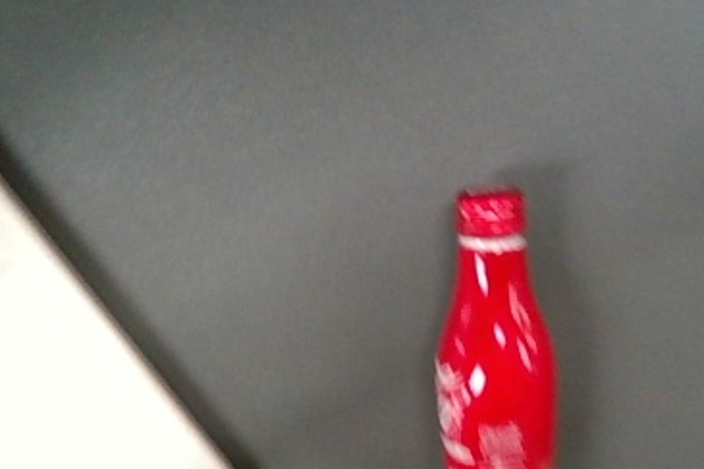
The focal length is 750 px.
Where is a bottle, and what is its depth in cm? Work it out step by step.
Position in the image: (494, 427)
Endpoints: (436, 398), (556, 398)
Span in pixels = 556 - 436 = 120 px
Physical span: about 5.0 cm
Distance from the camera = focal length * physical span / span in pixels = 750 * 5.0 / 120 = 31.2 cm
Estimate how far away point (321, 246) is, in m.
0.33
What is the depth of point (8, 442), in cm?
36.5
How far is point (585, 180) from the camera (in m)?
0.31
